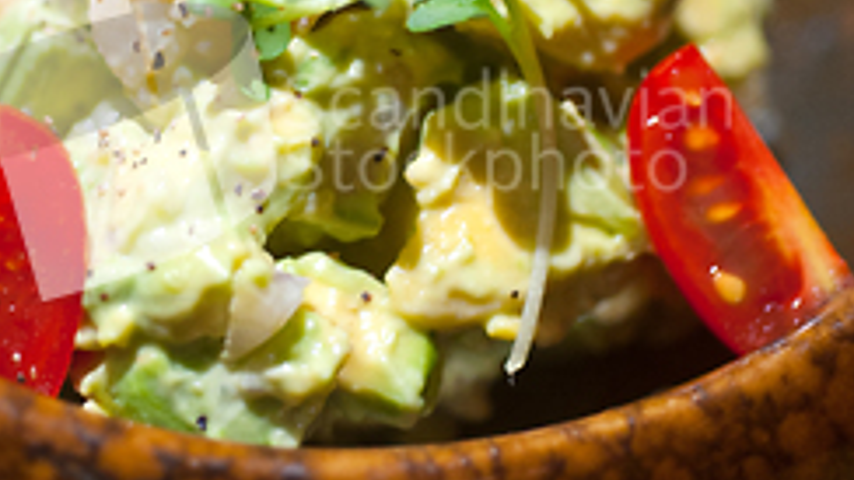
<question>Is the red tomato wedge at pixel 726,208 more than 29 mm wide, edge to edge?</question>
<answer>no</answer>
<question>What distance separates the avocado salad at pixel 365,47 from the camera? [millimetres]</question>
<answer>209 mm</answer>
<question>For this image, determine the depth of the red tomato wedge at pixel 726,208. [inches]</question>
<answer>8.3 in</answer>
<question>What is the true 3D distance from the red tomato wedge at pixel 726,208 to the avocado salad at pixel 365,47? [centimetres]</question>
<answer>3.8 cm</answer>
